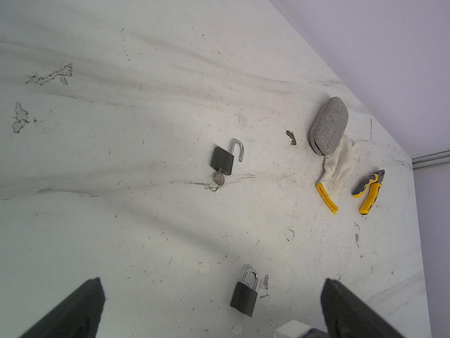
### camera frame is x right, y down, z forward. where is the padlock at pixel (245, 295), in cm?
(3.9, 15.3, 28.2)

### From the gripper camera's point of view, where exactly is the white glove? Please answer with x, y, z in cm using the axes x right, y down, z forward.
(26.8, -0.6, 47.5)

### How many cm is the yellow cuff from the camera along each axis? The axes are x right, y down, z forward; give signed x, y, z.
(22.4, 6.4, 43.5)

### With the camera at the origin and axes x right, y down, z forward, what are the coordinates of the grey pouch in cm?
(23.0, -7.8, 44.7)

